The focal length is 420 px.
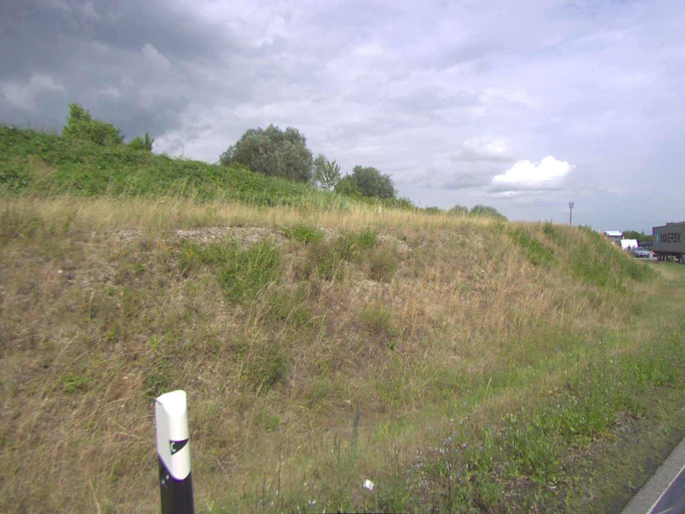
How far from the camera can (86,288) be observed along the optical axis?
17.6ft

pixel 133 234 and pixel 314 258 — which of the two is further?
pixel 314 258

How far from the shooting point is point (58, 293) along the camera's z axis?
5214 mm

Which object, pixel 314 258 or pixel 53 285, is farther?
pixel 314 258

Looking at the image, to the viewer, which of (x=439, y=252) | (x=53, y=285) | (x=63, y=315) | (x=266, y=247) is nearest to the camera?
(x=63, y=315)

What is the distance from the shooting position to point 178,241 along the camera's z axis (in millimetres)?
6845

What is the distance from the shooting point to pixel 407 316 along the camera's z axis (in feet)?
24.6

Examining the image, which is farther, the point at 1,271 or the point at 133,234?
the point at 133,234

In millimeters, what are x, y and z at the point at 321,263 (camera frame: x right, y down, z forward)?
(-371, 107, 7800)

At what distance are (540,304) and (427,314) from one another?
3.93 m

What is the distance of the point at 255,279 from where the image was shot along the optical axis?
6567mm

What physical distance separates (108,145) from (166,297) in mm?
19867

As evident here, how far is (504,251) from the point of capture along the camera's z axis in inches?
500

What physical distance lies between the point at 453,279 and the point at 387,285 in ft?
7.24

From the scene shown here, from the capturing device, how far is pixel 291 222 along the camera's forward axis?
30.3 ft

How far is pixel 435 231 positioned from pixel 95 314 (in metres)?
8.80

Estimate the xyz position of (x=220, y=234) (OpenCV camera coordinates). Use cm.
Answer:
(-207, -37, 736)

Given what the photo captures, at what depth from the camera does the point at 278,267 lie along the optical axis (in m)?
7.15

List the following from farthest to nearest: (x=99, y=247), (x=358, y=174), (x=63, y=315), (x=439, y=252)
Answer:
(x=358, y=174) → (x=439, y=252) → (x=99, y=247) → (x=63, y=315)

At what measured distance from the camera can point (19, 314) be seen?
4.82 metres

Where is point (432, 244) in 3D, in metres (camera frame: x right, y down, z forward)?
(2.34, -0.31, 10.89)

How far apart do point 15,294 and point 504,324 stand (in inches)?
307

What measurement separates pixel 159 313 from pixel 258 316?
1.25 metres
